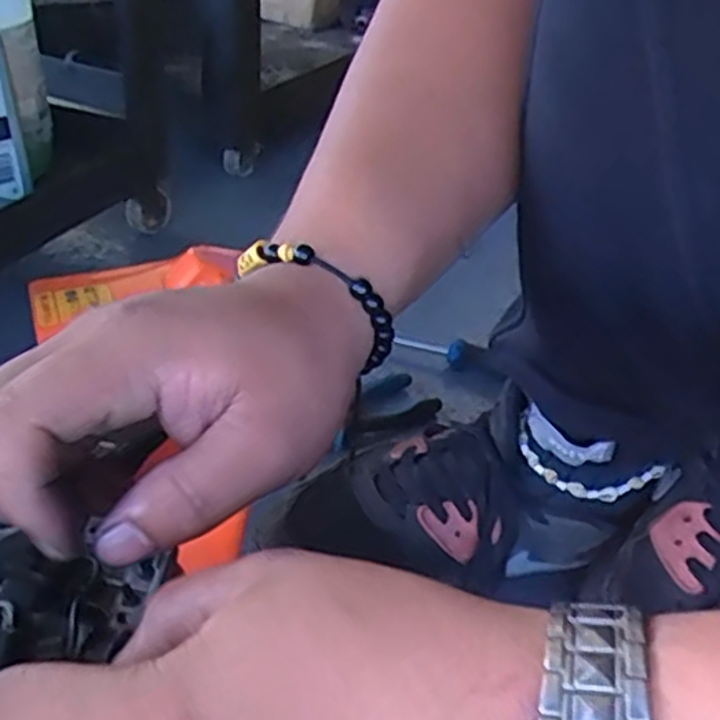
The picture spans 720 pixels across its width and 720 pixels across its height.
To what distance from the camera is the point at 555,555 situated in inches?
18.70

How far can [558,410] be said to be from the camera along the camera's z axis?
395mm

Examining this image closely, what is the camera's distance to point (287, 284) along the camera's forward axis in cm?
27.3

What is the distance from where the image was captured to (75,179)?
74.0 cm

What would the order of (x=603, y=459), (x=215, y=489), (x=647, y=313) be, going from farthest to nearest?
(x=603, y=459) > (x=647, y=313) > (x=215, y=489)

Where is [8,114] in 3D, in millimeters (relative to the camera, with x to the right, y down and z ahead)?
(-286, -199, 651)

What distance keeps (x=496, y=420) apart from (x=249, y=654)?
1.099ft

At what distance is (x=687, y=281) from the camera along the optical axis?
0.282 meters

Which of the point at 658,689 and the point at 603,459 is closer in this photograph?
the point at 658,689

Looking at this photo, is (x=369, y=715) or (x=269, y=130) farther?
(x=269, y=130)

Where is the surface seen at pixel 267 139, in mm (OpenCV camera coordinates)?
(-115, -269, 1004)

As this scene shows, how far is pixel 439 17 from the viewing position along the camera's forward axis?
0.345 meters

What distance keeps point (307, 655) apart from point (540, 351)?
258 millimetres

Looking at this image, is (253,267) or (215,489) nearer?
(215,489)

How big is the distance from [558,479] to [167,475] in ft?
0.911

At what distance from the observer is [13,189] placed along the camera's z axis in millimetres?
695

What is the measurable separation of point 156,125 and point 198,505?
721 millimetres

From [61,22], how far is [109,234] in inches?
13.68

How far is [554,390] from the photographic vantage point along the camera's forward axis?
15.32 inches

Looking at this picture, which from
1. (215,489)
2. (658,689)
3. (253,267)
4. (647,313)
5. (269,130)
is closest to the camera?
(658,689)

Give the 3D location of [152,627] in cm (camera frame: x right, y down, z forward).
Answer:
(-5.4, 6.9, 20.0)

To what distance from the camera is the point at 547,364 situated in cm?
38.5

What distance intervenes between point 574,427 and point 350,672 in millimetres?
269
